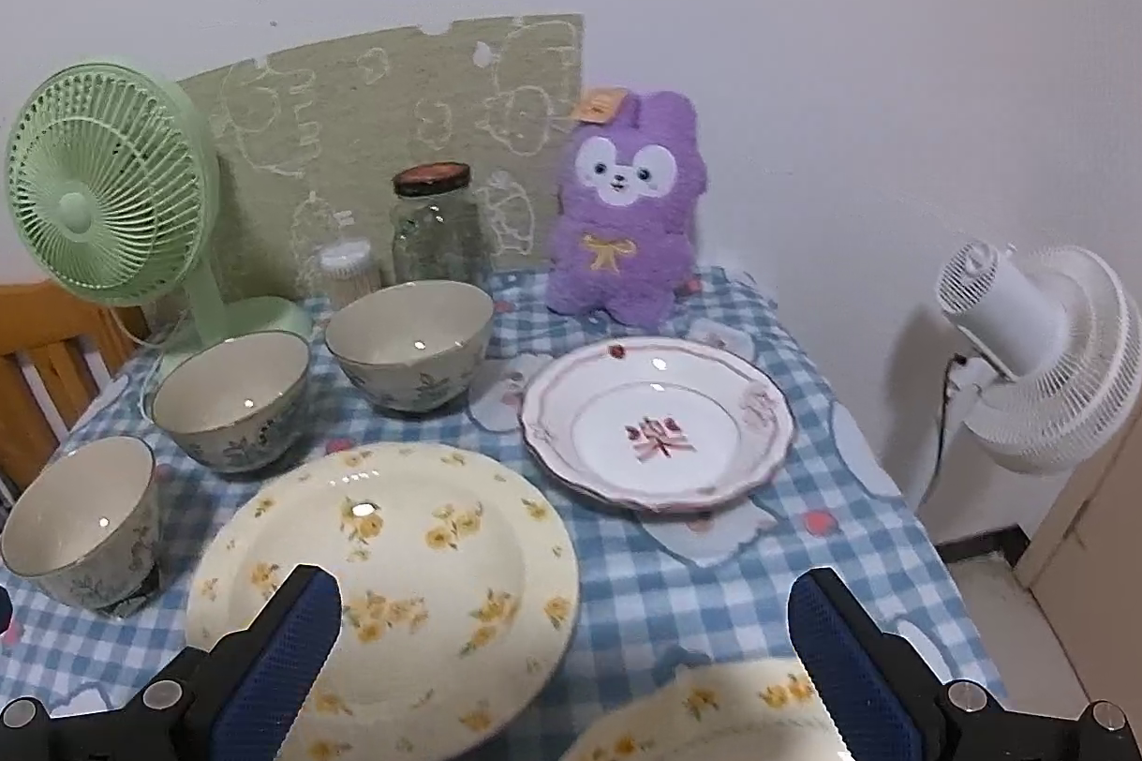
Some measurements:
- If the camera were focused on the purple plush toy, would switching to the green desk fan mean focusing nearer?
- yes
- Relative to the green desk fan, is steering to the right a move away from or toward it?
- away from
